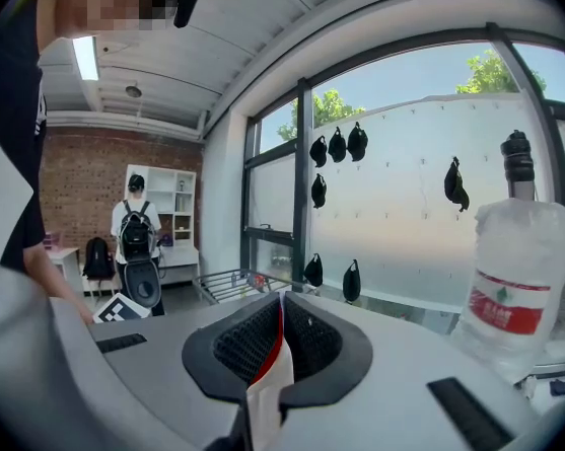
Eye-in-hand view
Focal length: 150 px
Q: How far do you reckon the surface at 202,198 is from the surface at 157,202? Give it in meters. Digits only.
A: 0.70
Q: From the surface at 296,99, how far is the surface at 381,99? Give it in meters. Digits only.
A: 0.85
Q: How far does the surface at 296,99 lie from the point of view of this shot? Give it in meters. Digits only.
A: 1.25
Q: What is the distance between the camera and the surface at 146,162? Give it in meters. Digits only.
A: 1.80
Q: What depth does the camera see the surface at 202,198 at? Give it in meters. Digits only.
A: 2.34
Q: From the surface at 288,91, how far is the surface at 401,291? Give it in meters. Digits only.
A: 1.98
